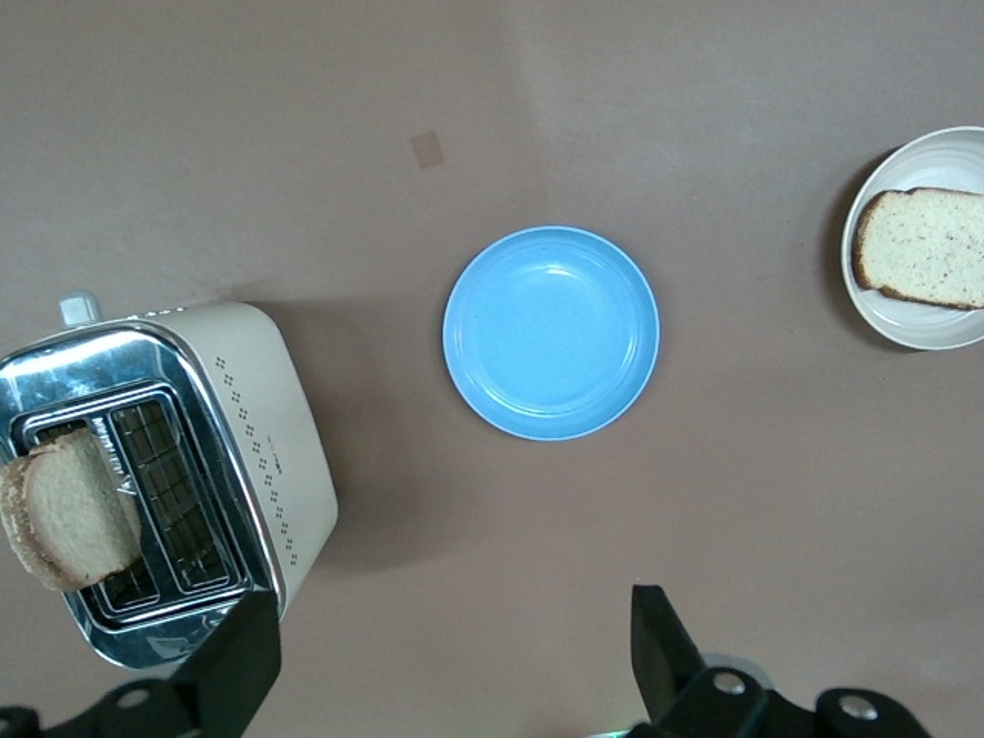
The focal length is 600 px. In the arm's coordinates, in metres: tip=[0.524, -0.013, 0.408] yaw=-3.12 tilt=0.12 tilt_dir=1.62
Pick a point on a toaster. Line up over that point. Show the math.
Toaster: pixel (231, 448)
Going straight down, the gripper lands at: (483, 352)
Gap right in the picture ~ -0.169 m
Gap up in the picture ~ -0.033 m
Picture right, in the arm's axes = (cos(yaw), sin(yaw)) = (cos(-3.12), sin(-3.12)) = (-1.000, -0.022)
Picture up, in the arm's axes = (-sin(yaw), cos(yaw)) = (0.022, -1.000)
Move = gap right * picture right + gap up * picture up = -0.169 * (-1.000, -0.022) + (-0.033) * (0.022, -1.000) = (0.168, 0.037) m
Goal = tip + move = (0.524, -0.013) + (0.168, 0.037) = (0.692, 0.024) m
Length of the move = sqrt(0.168**2 + 0.037**2) = 0.172 m
Lined up before moving (within 0.02 m)? 0.172 >= 0.02, so no
